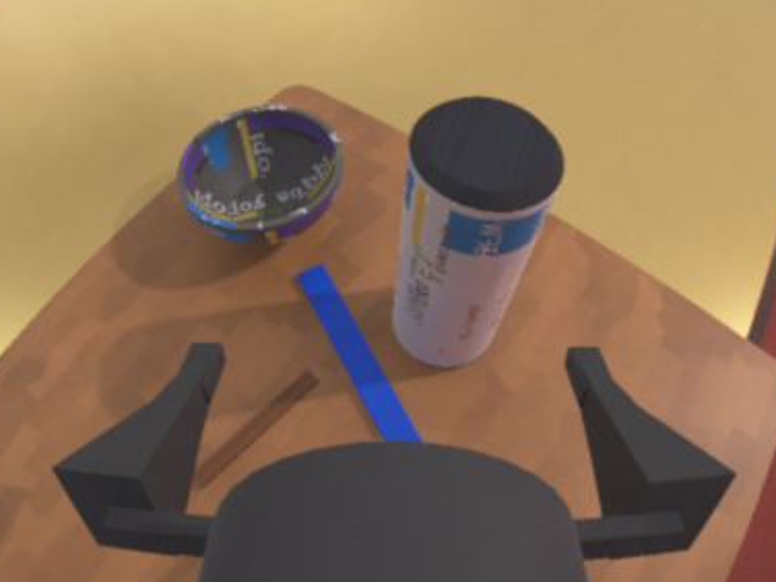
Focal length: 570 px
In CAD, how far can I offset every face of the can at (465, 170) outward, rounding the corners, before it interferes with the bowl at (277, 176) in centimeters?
5.1 cm.

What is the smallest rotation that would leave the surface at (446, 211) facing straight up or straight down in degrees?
90 degrees.

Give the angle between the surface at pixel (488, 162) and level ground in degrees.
0 degrees.

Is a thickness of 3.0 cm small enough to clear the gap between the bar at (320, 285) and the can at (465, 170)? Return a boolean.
False

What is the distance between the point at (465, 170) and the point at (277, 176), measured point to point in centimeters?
18.8 cm.

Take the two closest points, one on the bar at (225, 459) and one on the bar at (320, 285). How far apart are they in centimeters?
1.5 cm.

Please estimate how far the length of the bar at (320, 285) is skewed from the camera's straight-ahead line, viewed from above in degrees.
31 degrees.

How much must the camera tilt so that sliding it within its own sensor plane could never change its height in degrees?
30 degrees.

